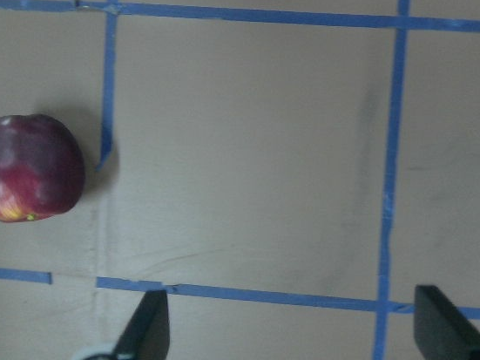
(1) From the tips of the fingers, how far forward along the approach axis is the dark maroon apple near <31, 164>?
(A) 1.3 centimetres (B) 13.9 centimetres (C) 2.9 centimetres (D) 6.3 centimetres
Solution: B
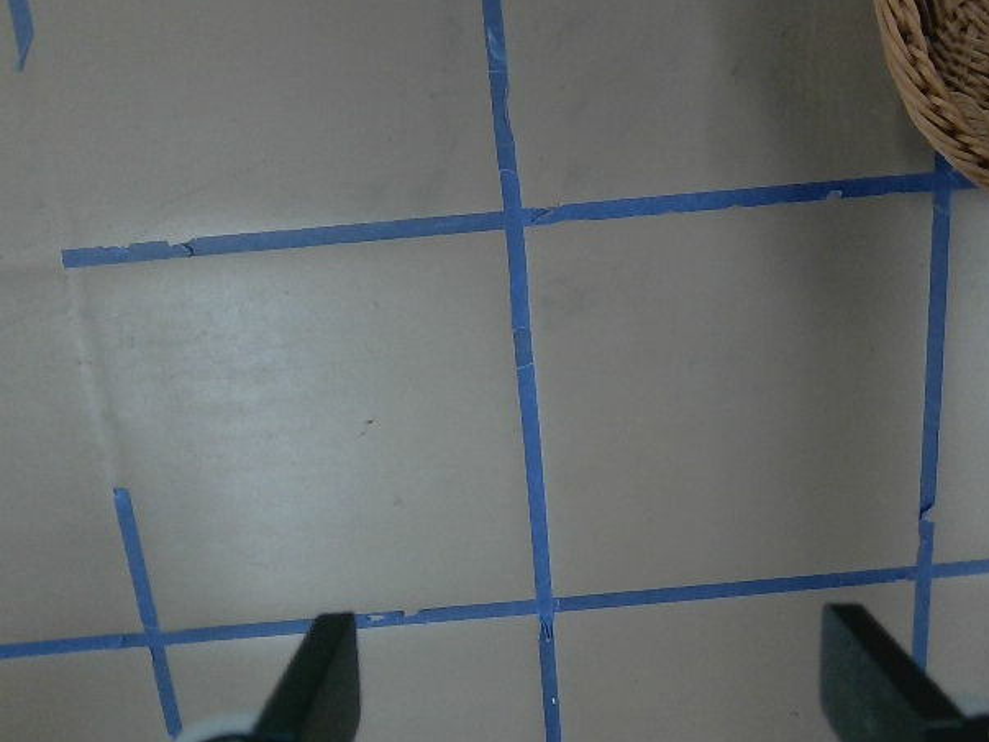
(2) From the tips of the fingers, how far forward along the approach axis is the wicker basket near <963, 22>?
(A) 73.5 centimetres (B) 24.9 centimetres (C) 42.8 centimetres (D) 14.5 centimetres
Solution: B
